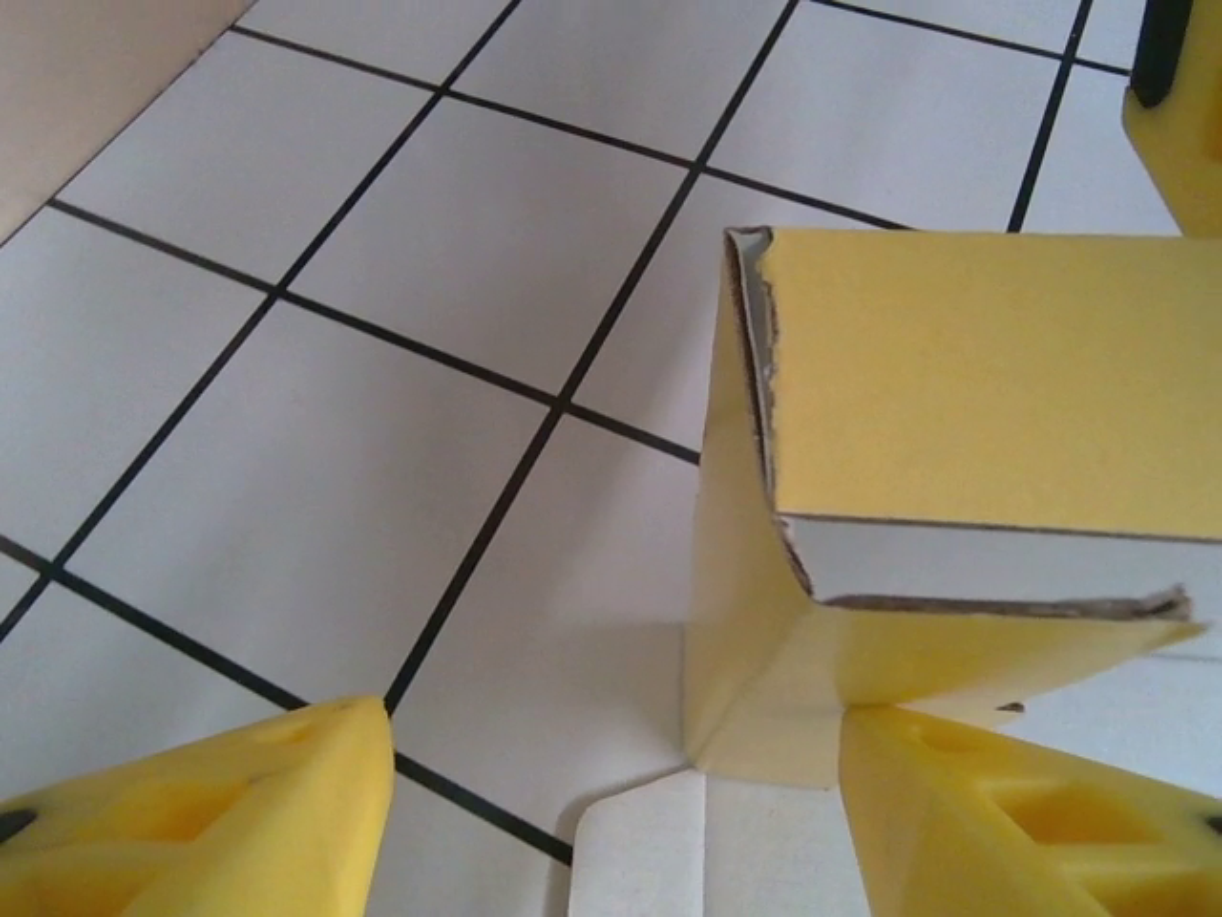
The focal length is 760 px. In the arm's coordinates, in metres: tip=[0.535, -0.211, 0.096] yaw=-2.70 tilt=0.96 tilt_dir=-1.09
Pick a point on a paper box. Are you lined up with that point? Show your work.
Paper box: pixel (961, 505)
Where the gripper would land if lowered straight down: (637, 798)
Gap right in the image ≈ 0.028 m
Gap up in the image ≈ 0.009 m
Image right, in the arm's axes = (cos(yaw), sin(yaw)) = (cos(-2.70), sin(-2.70)) = (-0.904, -0.427)
Image up, in the arm's axes = (-sin(yaw), cos(yaw)) = (0.427, -0.904)
Move = gap right × image right + gap up × image up = 0.028 × (-0.904, -0.427) + 0.009 × (0.427, -0.904) = (-0.021, -0.020) m
Target = tip + move = (0.535, -0.211) + (-0.021, -0.020) = (0.514, -0.231) m
Length of the move = √((-0.021)² + (-0.020)²) = 0.029 m
Lined up (within 0.02 m)? 0.029 ≥ 0.02, so no
